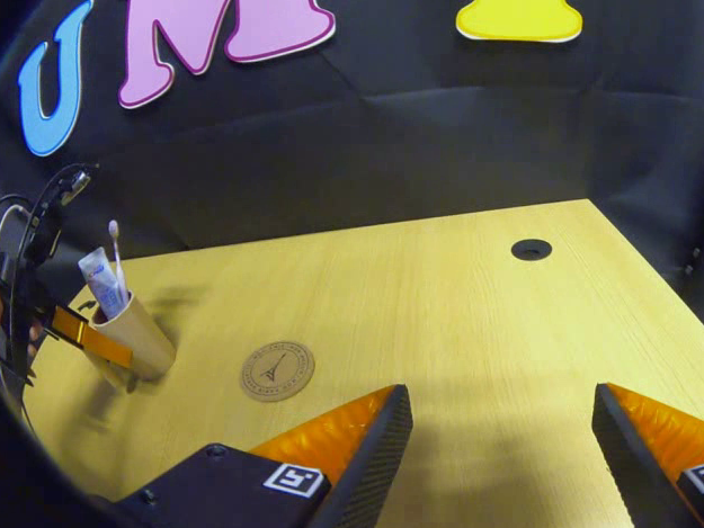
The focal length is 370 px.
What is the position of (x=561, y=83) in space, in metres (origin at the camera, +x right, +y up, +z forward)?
(0.260, 0.280, 0.371)

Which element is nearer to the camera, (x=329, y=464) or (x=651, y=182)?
(x=329, y=464)

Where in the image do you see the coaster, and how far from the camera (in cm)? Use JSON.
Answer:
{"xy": [277, 369], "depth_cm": 36.3}

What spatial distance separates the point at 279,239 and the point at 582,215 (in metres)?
0.516

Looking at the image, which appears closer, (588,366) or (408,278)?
(588,366)

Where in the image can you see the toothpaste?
(101, 282)

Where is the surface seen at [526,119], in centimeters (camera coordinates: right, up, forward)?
(22.8, 23.0, 42.3)

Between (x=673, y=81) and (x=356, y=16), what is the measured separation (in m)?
0.464

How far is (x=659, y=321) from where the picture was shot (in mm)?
247

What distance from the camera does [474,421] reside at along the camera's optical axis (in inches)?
9.65

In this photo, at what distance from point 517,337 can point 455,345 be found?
0.194 feet

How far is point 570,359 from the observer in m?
0.260

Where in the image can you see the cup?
(134, 337)

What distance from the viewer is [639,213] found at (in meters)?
0.456

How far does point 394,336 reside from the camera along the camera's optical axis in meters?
0.362

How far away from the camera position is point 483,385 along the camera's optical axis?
0.273 m

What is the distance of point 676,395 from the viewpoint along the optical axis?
0.180 m

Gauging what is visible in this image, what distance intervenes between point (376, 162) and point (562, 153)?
281 mm

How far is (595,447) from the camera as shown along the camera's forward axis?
184 mm

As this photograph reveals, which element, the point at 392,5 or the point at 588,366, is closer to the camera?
the point at 588,366
